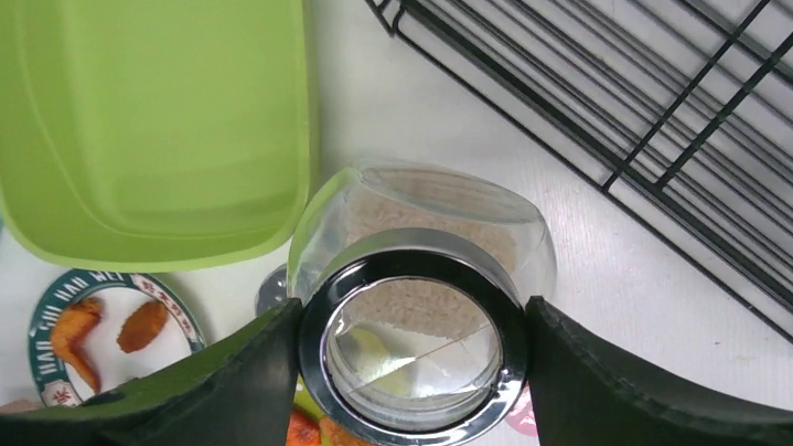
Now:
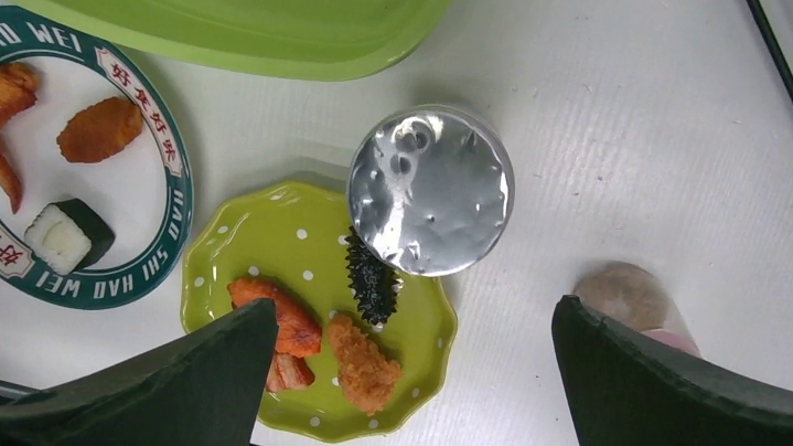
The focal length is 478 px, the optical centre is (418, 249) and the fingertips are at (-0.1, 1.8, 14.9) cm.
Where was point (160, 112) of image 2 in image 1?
[175, 302]
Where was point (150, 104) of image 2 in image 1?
[169, 299]
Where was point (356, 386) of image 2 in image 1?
out of view
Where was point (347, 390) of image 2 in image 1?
out of view
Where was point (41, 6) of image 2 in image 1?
[94, 265]
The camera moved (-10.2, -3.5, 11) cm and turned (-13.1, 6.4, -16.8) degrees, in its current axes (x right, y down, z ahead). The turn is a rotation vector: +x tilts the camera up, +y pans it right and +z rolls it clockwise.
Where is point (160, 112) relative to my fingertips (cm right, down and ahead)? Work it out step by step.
Match in image 1: (175, 302)
Lens distortion: small
Corrected for the turn = (175, 302) rotated by (13.1, -6.4, 16.8) degrees = (110, 106)
Disparity in x = 110 - 160 = -50 px
Pixels from centre = 110 - 418 = -308 px
Depth = (focal length * move right - pixels from centre * move ahead) / disparity = (478 * (-10.2) - (-308) * 11) / (-50) = (-4875.6 - (-3388)) / (-50) = -1487.6 / (-50) = 29.8 cm
Right of the camera ~ -16.3 cm
Down from the camera ~ -8.7 cm
Offset = (right, down, depth) - fingertips = (-16.3, -8.7, 29.8) - (-0.1, 1.8, 14.9) = (-16.2, -10.5, 14.9) cm
Would closing now pinch that exact spot? no
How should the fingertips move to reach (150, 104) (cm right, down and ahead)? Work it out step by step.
Match in image 1: (169, 299)
Lens distortion: small
Corrected for the turn = (169, 299) rotated by (13.1, -6.4, 16.8) degrees = (103, 101)
Disparity in x = 103 - 150 = -47 px
Pixels from centre = 103 - 418 = -315 px
Depth = (focal length * move right - pixels from centre * move ahead) / disparity = (478 * (-10.2) - (-315) * 11) / (-47) = (-4875.6 - (-3465)) / (-47) = -1410.6 / (-47) = 30.0 cm
Right of the camera ~ -17.1 cm
Down from the camera ~ -9.2 cm
Offset = (right, down, depth) - fingertips = (-17.1, -9.2, 30.0) - (-0.1, 1.8, 14.9) = (-17.0, -11.0, 15.1) cm
Would closing now pinch that exact spot? no
